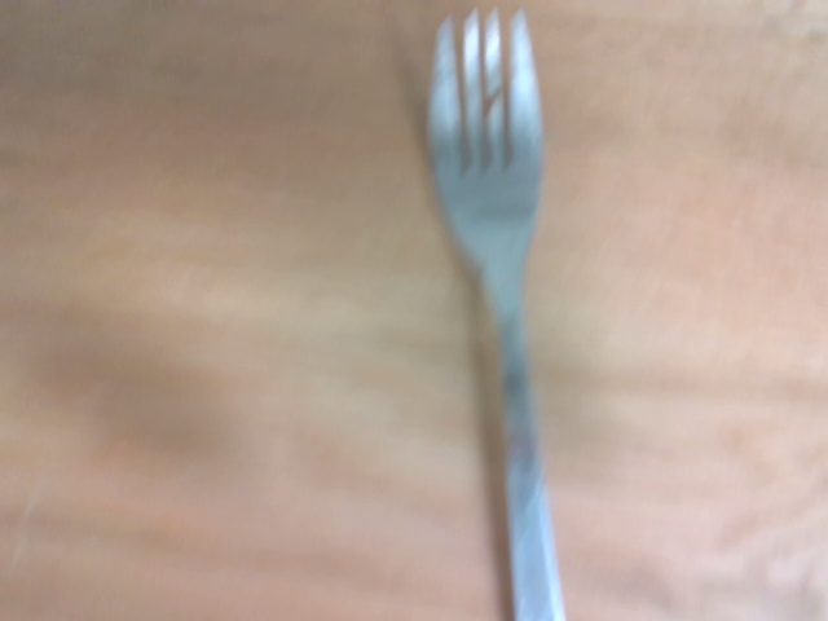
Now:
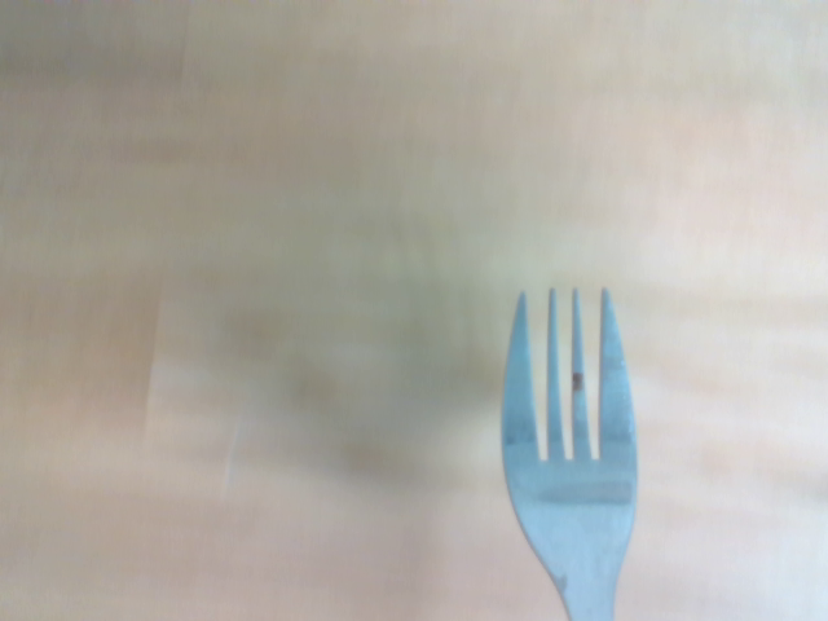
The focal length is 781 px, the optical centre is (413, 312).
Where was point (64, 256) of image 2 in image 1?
out of view
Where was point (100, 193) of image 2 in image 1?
out of view
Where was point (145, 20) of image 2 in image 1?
out of view
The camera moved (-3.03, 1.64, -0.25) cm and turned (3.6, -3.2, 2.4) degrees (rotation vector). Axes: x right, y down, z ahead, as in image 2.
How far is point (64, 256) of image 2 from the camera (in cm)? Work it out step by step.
In image 1: out of view, so can't triangulate
Estimated depth ~ 37.8 cm
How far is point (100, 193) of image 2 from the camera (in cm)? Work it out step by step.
In image 1: out of view, so can't triangulate
Estimated depth ~ 38.0 cm
